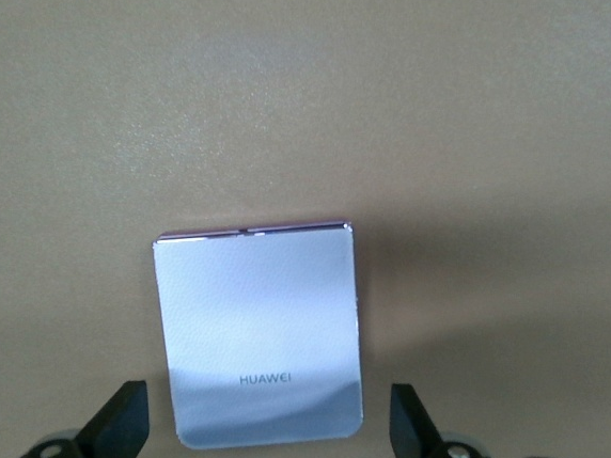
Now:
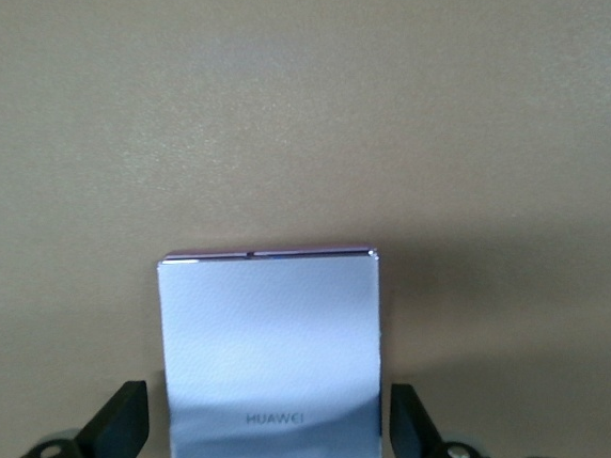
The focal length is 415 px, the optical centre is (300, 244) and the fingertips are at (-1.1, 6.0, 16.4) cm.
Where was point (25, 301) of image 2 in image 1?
[32, 285]
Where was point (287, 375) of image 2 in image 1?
[275, 339]
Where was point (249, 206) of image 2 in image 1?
[234, 188]
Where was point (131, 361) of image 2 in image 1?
[134, 334]
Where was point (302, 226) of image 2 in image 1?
[284, 205]
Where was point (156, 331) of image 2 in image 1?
[155, 306]
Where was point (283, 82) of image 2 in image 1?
[260, 73]
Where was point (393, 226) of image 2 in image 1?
[367, 201]
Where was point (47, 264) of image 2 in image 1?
[50, 250]
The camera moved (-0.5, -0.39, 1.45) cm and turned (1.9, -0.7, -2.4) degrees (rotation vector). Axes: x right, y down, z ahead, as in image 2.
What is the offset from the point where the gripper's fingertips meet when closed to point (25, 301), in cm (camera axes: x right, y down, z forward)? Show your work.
Same point in image 1: (32, 285)
Lens distortion: small
With the camera's turn undone = (32, 285) rotated by (-1.9, 0.7, 2.4) degrees = (36, 287)
Disparity in y = 287 - 301 = -14 px
Pixels from centre = 287 - 244 = 43 px
Depth = (focal length * move down - pixels from centre * move ahead) / disparity = (415 * (-0.39) - 43 * 1.45) / (-14) = (-161.85 - 62.35) / (-14) = -224.2 / (-14) = 16.0 cm
Right of the camera ≈ -10.8 cm
Down from the camera ≈ 2.3 cm
From the fingertips = (right, down, depth) - fingertips = (-10.8, 2.3, 16.0) - (-1.1, 6.0, 16.4) = (-9.7, -3.7, -0.4) cm
Between the fingers? no
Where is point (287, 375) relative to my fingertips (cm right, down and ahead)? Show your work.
Same point in image 1: (275, 339)
Lens distortion: small
With the camera's turn undone = (275, 339) rotated by (-1.9, 0.7, 2.4) degrees = (276, 352)
Disparity in y = 352 - 375 = -23 px
Pixels from centre = 352 - 244 = 108 px
Depth = (focal length * move down - pixels from centre * move ahead) / disparity = (415 * (-0.39) - 108 * 1.45) / (-23) = (-161.85 - 156.6) / (-23) = -318.45 / (-23) = 13.8 cm
Right of the camera = (x - centre x) * depth / focal length = (287 - 300) * 13.8 / 415 = -0.4 cm
Down from the camera = (y - centre y) * depth / focal length = (375 - 244) * 13.8 / 415 = 4.4 cm
From the fingertips = (right, down, depth) - fingertips = (-0.4, 4.4, 13.8) - (-1.1, 6.0, 16.4) = (0.7, -1.6, -2.6) cm
Between the fingers? no
